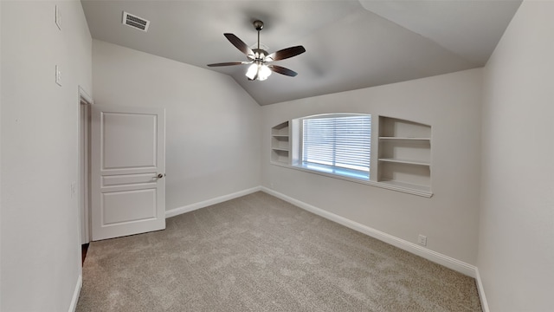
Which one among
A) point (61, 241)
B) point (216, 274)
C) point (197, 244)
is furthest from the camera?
point (197, 244)

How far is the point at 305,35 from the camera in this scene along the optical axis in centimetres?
272

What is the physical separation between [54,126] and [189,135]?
8.64ft

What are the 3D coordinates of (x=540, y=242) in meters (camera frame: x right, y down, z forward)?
(1.35, 0.44, 1.08)

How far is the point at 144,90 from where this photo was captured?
139 inches

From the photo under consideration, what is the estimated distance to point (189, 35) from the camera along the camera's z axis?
2.90m

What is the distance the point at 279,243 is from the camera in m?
3.02

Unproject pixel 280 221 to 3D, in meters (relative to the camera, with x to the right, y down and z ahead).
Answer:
(0.07, 1.16, 3.76)

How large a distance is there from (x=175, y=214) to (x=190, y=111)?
1.97m

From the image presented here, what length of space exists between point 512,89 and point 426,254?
6.84 ft

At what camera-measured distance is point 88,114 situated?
2.93m

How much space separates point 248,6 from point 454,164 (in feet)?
9.43

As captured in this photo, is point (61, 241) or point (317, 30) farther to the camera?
point (317, 30)

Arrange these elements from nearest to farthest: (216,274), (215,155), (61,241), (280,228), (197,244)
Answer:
1. (61,241)
2. (216,274)
3. (197,244)
4. (280,228)
5. (215,155)

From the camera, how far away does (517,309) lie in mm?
1291

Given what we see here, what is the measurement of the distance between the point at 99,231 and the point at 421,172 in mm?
4637

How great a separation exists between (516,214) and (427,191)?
134cm

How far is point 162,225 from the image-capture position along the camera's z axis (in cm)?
340

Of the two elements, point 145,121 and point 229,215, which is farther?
point 229,215

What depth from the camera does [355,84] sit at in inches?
128

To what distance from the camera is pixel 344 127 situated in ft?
13.2

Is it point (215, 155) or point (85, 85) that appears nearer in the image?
point (85, 85)

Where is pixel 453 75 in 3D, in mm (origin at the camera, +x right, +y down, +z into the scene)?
(1999, -908, 2398)
